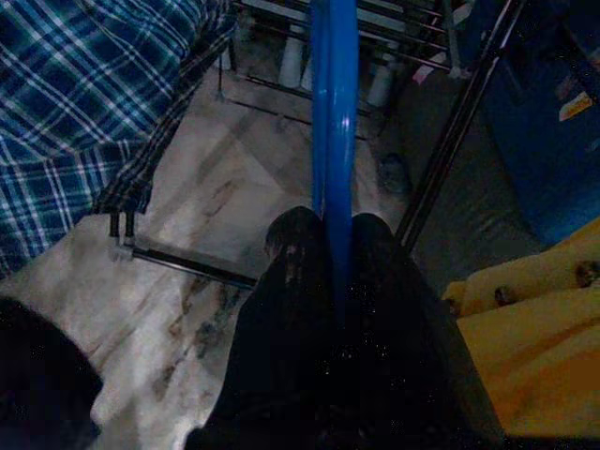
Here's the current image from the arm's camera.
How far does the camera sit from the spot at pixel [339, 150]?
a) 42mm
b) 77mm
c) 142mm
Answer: b) 77mm
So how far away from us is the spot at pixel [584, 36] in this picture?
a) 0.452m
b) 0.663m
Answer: a) 0.452m
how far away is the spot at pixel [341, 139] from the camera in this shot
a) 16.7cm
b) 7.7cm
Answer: b) 7.7cm
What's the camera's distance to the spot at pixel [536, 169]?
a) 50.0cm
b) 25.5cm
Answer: a) 50.0cm
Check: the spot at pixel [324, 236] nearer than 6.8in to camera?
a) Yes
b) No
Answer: a) Yes
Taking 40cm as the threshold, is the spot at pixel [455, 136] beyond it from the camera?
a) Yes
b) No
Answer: a) Yes
